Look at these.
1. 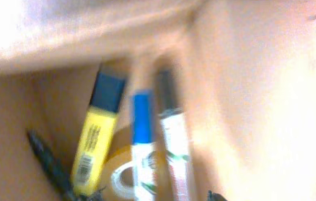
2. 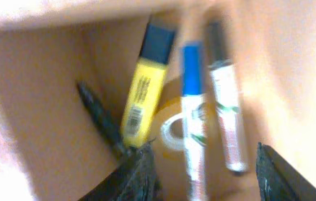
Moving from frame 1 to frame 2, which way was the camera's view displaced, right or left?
left
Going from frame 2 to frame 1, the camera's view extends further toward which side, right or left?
right
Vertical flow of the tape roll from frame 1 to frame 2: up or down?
up
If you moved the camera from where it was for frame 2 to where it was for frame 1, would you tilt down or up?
up
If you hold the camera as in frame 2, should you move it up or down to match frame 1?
up
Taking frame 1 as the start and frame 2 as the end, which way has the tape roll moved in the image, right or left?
right
